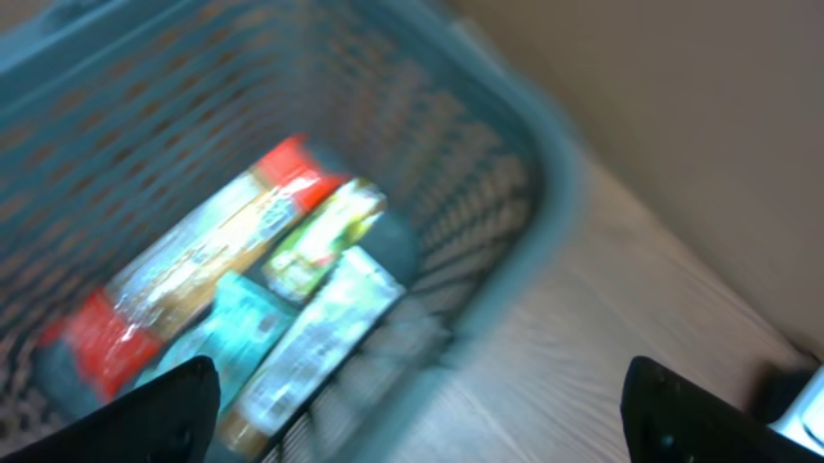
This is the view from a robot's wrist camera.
How far do I shift left or right to line up with the teal packet at pixel 236,336, in cm? Count right as positive.

-17.2

What distance separates the teal packet at pixel 236,336 from the camera, in cm?

40.4

